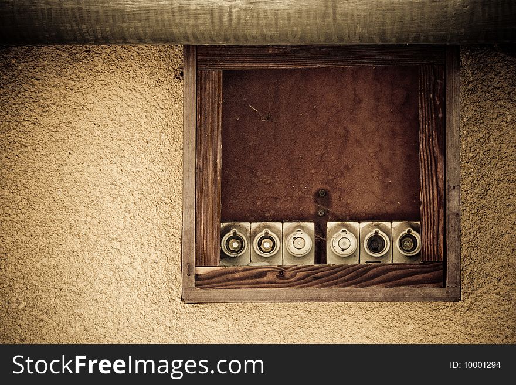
Prompt: The weathered wood plank located at x=316, y=294 and the row of fuses located at x=303, y=243: distance?
A) 8.1cm B) 1.9cm C) 3.9cm
Response: A

Prompt: The rusty metal back panel located at x=321, y=143 and the vertical wood grain post located at x=431, y=162: distance?
A) 8.3cm B) 72.8cm C) 35.3cm D) 17.1cm
Response: D

Prompt: Can I get the width of the wooden window frame?
A) 42.4cm B) 77.7cm C) 23.1cm D) 142.5cm
Response: A

